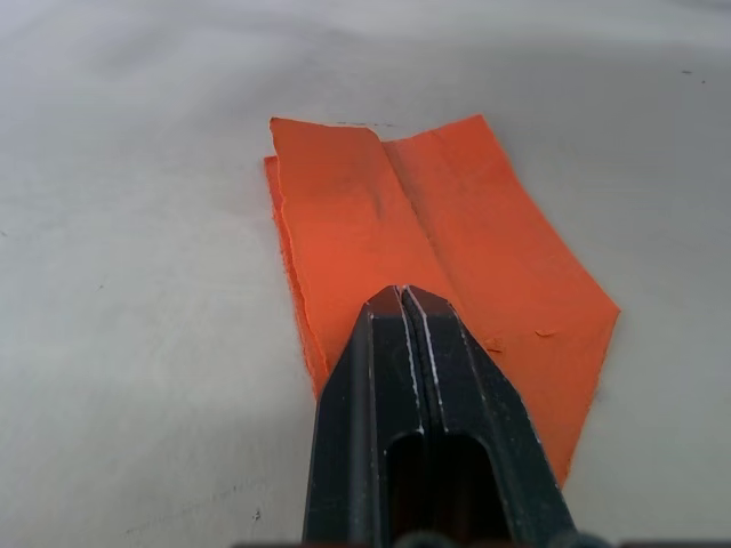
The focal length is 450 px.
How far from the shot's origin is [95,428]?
0.092m

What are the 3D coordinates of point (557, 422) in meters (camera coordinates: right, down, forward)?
(0.038, 0.030, 0.088)

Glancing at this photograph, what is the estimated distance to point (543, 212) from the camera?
13.0cm

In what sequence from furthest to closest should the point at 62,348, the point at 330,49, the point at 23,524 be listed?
1. the point at 330,49
2. the point at 62,348
3. the point at 23,524

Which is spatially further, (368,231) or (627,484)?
(368,231)

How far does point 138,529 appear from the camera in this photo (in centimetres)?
8.0

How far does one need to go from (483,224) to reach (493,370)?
0.207 ft

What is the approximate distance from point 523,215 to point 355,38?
0.131 meters

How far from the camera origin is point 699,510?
81 millimetres

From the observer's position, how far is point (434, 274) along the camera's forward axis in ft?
0.361

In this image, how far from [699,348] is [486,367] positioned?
69 mm

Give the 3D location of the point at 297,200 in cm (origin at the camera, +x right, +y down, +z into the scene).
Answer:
(-1.9, -2.0, 12.5)

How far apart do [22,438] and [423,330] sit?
85 millimetres

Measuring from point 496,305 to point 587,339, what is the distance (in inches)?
0.83

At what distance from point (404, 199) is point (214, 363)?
0.065 m

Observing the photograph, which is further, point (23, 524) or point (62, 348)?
point (62, 348)

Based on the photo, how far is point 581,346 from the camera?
3.88 inches

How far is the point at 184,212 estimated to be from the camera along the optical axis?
0.433 feet

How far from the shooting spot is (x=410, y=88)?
6.95 inches

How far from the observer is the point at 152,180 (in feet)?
0.465

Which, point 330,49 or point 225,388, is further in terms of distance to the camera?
point 330,49

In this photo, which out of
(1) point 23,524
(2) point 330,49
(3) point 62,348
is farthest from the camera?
(2) point 330,49

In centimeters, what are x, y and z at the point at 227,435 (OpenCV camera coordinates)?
(-2.8, 3.3, 9.1)
